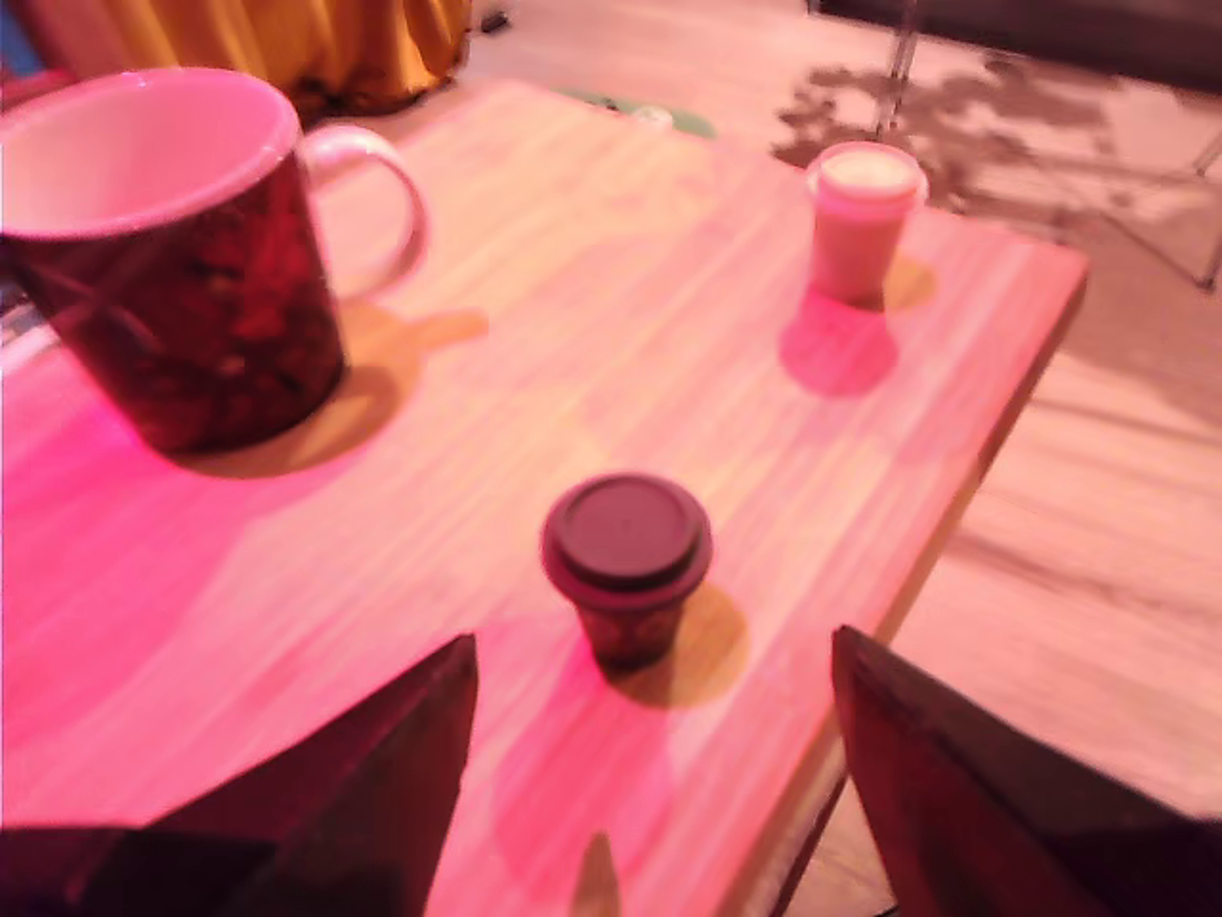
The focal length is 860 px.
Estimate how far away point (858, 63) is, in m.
2.007
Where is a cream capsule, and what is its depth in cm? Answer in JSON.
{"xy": [867, 218], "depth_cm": 26.2}
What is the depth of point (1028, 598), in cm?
106.7
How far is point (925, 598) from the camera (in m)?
1.071
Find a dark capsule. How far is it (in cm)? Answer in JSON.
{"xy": [627, 562], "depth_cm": 17.1}
